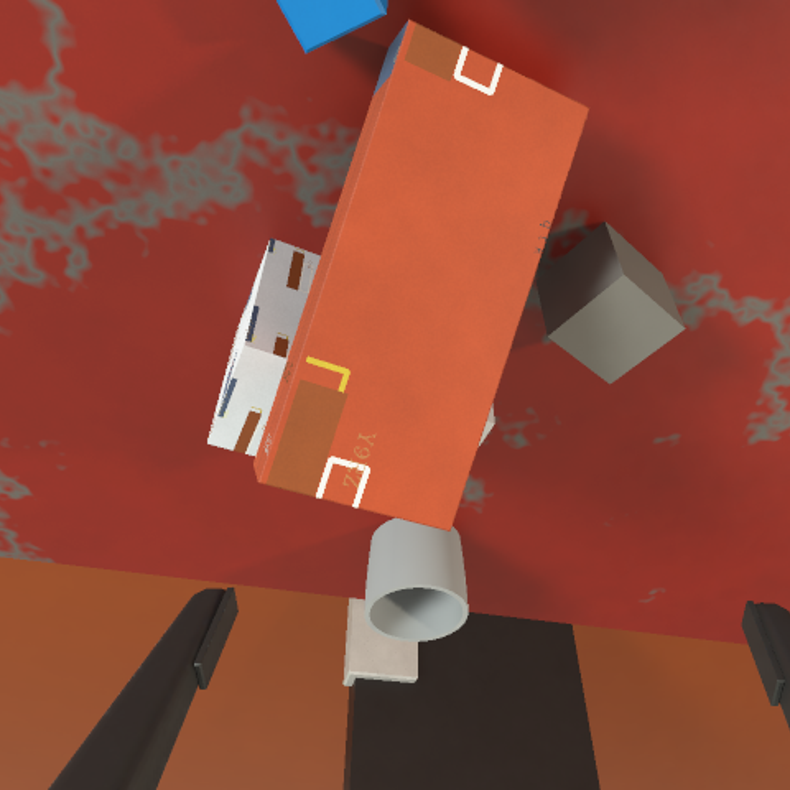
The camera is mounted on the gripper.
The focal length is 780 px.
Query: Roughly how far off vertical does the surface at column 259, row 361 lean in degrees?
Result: 90 degrees
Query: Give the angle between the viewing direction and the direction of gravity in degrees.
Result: 43 degrees
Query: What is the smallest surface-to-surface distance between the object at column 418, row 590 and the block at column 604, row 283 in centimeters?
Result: 14.3 centimetres
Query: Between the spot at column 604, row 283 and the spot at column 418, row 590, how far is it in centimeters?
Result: 23.1 centimetres
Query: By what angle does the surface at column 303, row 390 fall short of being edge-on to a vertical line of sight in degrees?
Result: 52 degrees
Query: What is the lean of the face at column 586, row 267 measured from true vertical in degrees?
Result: 0 degrees
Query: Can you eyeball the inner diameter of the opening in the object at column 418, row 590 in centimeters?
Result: 4.8 centimetres
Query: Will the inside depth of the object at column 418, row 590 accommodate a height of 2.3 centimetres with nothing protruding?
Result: yes
